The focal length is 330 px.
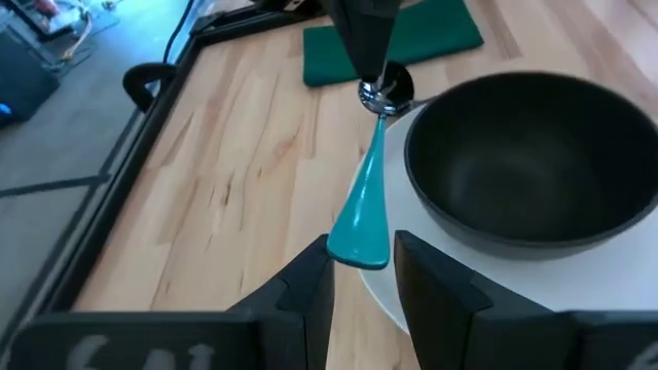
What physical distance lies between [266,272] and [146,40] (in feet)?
11.67

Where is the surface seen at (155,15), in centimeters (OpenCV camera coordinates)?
(-181.2, -177.3, 338.5)

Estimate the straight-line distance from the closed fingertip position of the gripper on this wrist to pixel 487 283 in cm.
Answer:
4.6

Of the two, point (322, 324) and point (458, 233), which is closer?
point (322, 324)

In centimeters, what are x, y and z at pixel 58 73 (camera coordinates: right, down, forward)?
(-259.9, -109.1, 312.2)

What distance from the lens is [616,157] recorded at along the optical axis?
21.9 cm

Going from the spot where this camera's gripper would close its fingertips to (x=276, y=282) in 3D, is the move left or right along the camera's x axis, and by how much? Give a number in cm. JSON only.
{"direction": "left", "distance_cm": 2.2}

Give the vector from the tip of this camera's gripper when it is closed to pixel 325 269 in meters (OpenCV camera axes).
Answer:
(-0.012, 0.000, -0.031)

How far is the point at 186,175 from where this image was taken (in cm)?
41.3

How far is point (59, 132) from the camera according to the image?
8.084ft

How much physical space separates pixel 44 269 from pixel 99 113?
1.32m

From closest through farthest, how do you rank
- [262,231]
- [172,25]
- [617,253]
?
[617,253], [262,231], [172,25]

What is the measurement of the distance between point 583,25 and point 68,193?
2452mm

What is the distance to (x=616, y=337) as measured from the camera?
35mm

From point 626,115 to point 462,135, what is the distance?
0.344ft

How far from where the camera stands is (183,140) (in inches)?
18.03

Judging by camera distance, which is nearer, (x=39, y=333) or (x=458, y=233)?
(x=39, y=333)

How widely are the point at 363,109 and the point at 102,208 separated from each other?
1.083 feet

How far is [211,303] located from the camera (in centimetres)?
29.8

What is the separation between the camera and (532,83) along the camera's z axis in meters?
0.25

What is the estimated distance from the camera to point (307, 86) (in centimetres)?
45.8

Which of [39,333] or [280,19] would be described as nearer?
[39,333]

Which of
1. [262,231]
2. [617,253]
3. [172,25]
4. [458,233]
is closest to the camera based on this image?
[458,233]

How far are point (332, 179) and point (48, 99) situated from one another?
361.3 centimetres

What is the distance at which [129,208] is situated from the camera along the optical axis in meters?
0.40

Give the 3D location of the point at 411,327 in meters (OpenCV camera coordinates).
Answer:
(0.021, 0.037, 0.090)

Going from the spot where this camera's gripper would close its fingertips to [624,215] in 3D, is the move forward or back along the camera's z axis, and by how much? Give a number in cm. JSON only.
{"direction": "forward", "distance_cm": 7.7}
